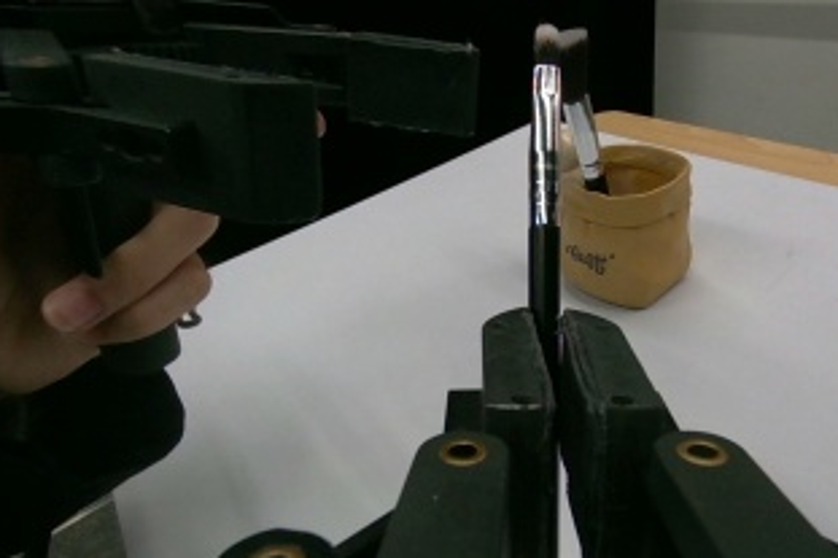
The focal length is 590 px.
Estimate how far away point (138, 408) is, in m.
0.196
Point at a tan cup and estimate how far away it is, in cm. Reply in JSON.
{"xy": [626, 225], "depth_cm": 32.6}
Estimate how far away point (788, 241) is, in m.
0.389
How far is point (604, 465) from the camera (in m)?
0.074
